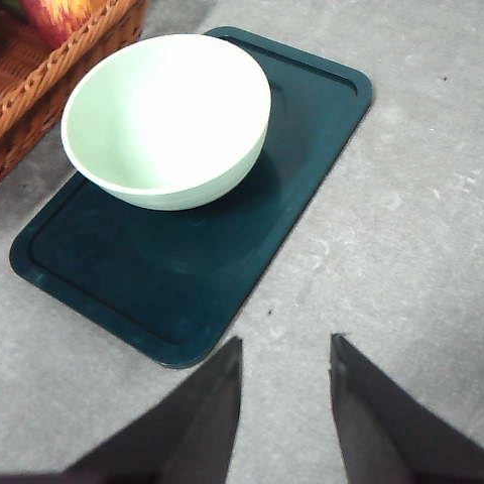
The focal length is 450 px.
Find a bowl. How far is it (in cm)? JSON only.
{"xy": [165, 121], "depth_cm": 34.3}
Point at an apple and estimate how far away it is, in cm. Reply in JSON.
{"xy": [55, 19], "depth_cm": 35.0}
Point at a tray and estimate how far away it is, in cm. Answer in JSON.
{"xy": [162, 279], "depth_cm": 30.0}
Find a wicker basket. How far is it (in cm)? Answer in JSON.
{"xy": [21, 86], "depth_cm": 30.8}
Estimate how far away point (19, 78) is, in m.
0.39
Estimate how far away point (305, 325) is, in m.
0.29
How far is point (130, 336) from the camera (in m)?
0.28
